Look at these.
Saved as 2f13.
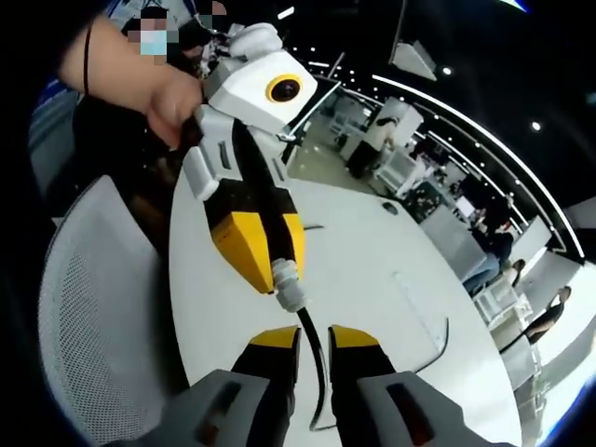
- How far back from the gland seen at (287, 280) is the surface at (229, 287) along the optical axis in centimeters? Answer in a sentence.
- With the gland seen at (287, 280) set to zero depth, the surface at (229, 287) sits at 19.5cm.
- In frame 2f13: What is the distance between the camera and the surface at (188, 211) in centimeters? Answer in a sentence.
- The distance from the camera to the surface at (188, 211) is 37.8cm.
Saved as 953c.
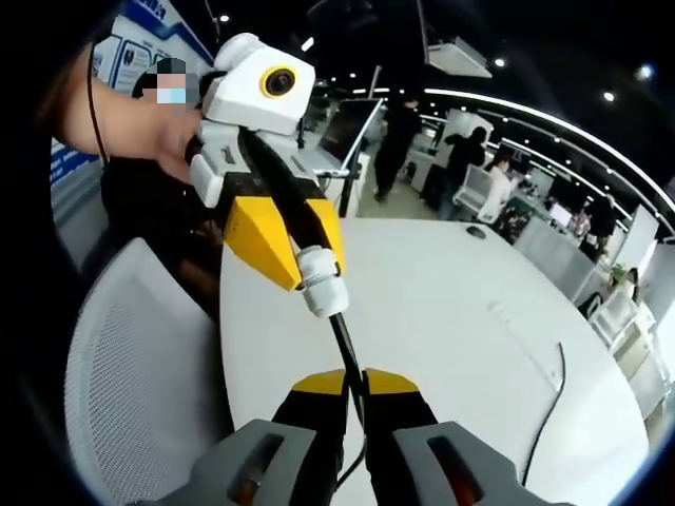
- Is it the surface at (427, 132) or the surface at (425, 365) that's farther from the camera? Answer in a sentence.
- Of the surface at (427, 132) and the surface at (425, 365), the more remote from the camera is the surface at (427, 132).
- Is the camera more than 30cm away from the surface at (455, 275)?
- Yes.
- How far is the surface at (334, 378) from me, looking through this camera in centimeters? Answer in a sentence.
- The photo places the surface at (334, 378) at a depth of 9.1cm.
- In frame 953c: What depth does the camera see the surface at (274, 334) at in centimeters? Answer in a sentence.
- The z-distance from the camera to the surface at (274, 334) is 31.8cm.
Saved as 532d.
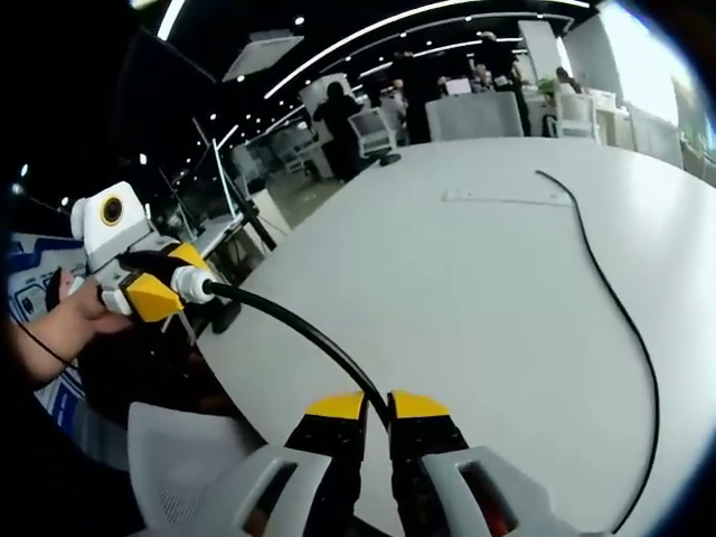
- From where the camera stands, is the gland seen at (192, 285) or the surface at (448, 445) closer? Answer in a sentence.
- Checking the gland seen at (192, 285) against the surface at (448, 445), the one with less depth is the surface at (448, 445).
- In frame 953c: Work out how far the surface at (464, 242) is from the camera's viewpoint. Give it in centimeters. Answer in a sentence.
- The photo places the surface at (464, 242) at a depth of 75.9cm.
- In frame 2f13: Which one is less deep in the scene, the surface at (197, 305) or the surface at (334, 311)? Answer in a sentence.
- Checking the surface at (197, 305) against the surface at (334, 311), the one with less depth is the surface at (197, 305).
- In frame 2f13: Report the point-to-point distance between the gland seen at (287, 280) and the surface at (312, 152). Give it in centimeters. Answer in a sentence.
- The distance separating the gland seen at (287, 280) and the surface at (312, 152) is roughly 369.3cm.
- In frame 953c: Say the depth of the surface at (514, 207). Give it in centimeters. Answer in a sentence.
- The surface at (514, 207) has a depth from the camera of 207.7cm.
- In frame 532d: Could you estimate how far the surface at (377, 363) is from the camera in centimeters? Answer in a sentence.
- The surface at (377, 363) has a depth from the camera of 27.8cm.
